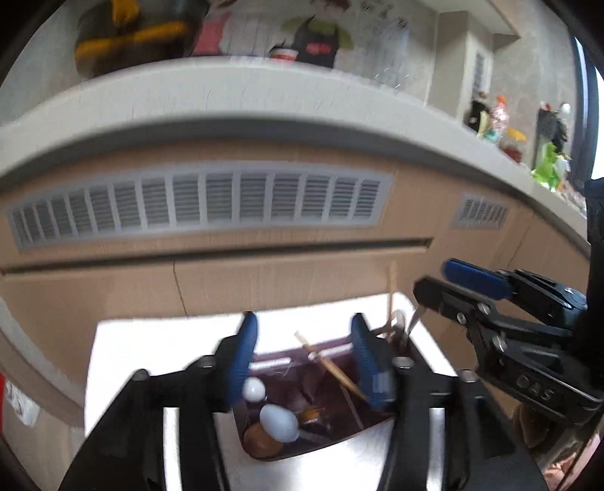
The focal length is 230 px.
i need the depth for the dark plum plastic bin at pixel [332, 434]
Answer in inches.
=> 5.6 inches
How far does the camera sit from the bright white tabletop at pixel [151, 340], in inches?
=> 10.6 inches
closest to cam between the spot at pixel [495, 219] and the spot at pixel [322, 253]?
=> the spot at pixel [322, 253]
